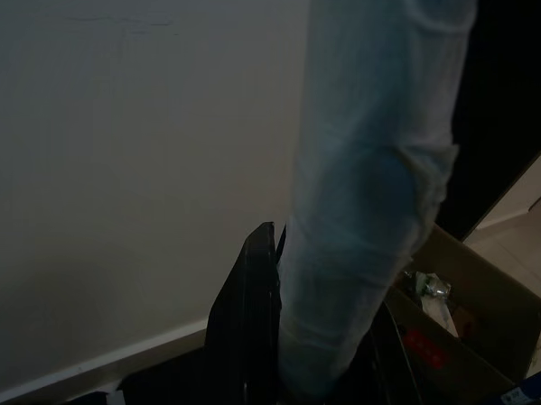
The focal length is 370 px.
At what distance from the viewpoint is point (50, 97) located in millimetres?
299

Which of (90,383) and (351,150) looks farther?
(90,383)

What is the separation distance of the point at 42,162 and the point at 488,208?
1108mm

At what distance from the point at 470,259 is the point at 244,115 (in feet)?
2.54

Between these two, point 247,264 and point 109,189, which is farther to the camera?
point 109,189

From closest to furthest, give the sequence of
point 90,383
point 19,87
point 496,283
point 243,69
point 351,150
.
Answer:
1. point 351,150
2. point 19,87
3. point 243,69
4. point 90,383
5. point 496,283

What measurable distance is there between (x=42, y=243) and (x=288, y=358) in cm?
41.5

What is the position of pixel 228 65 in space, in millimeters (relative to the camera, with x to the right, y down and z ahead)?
(-41, -134, 357)

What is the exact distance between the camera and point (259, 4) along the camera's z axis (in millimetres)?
330

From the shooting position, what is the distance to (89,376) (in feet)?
2.00

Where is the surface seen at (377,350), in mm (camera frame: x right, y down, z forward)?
(19, 27, 66)

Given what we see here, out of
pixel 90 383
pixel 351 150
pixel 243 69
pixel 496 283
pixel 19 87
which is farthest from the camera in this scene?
pixel 496 283

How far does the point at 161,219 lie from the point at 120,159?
0.355 ft

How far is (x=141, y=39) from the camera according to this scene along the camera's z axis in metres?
0.30

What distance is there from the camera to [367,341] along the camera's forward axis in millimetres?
67

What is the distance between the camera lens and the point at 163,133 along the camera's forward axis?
1.235 ft

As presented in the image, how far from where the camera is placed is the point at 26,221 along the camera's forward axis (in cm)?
36.9

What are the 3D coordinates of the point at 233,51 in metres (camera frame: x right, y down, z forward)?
(-0.036, -0.144, 0.350)

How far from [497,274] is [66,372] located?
92.8 centimetres

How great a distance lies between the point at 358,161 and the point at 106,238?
0.43 m

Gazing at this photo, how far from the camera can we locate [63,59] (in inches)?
11.21

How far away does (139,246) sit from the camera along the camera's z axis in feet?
1.55
